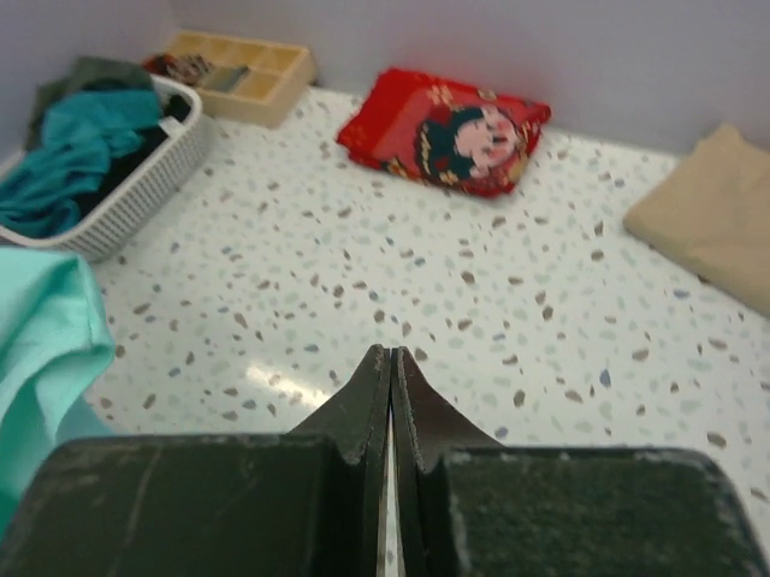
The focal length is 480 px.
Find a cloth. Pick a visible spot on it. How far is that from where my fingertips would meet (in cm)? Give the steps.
Where the fingertips would meet: at (390, 352), depth ≈ 14.9 cm
Cloth: at (426, 129), depth ≈ 72.1 cm
Ahead = object depth - fingertip depth = 72.1 - 14.9 = 57.2 cm
Right of the fingertips ≈ 5.0 cm
Down from the fingertips ≈ -27.2 cm
Straight-line distance = √(ahead² + right² + down²) = √(57.2² + 5.0² + (-27.2)²) = 63.5 cm
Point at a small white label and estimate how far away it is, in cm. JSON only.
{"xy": [172, 126], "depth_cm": 75.8}
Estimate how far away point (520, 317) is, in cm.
59.7
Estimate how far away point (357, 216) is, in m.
0.712
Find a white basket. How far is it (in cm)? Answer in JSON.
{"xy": [100, 235], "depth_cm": 69.0}
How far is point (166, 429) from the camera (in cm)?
58.2
